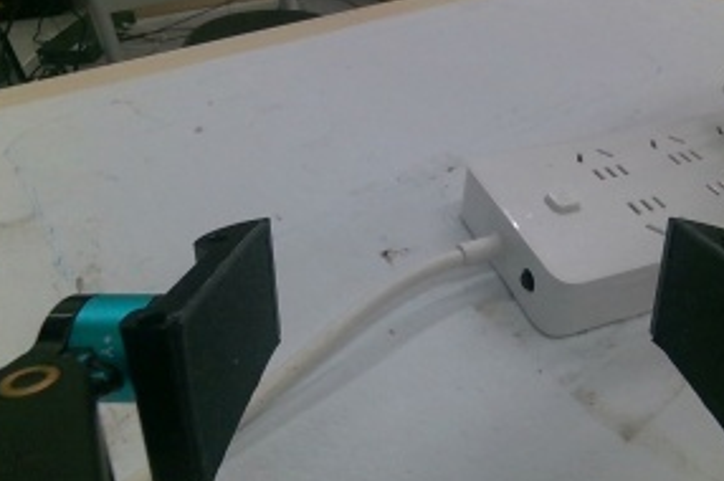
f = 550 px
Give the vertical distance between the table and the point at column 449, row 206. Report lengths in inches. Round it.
About 0 in.
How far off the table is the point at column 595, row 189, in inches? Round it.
About 1 in.
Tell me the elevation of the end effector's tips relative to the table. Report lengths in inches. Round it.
About 3 in.
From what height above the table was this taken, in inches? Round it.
About 6 in.
